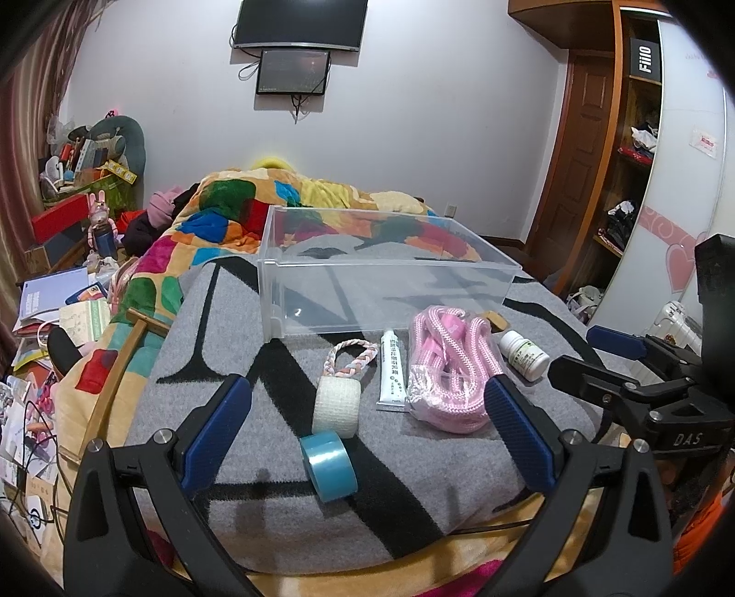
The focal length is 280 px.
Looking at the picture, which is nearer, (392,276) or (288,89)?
(392,276)

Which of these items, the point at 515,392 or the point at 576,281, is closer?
the point at 515,392

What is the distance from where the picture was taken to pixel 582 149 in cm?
149.8

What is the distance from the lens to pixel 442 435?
17.1 centimetres

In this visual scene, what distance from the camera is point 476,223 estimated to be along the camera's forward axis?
2.210 metres

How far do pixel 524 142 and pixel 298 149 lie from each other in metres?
1.791

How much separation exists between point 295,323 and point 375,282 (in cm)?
7.7

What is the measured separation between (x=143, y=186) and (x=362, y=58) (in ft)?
5.294

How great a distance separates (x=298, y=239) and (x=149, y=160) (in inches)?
68.76

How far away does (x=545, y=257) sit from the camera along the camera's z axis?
210.2 cm

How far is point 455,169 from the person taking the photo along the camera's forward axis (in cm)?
186.7

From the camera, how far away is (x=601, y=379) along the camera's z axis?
0.330 ft

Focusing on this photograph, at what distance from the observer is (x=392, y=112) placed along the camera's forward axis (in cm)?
152.3

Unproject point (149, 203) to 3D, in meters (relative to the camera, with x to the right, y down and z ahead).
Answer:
(-0.769, -0.332, 0.740)

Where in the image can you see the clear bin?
(390,271)

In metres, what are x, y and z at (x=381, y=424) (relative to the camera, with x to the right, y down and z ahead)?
(0.010, 0.087, 0.178)

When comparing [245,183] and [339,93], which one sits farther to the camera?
[339,93]

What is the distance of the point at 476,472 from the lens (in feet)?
0.477
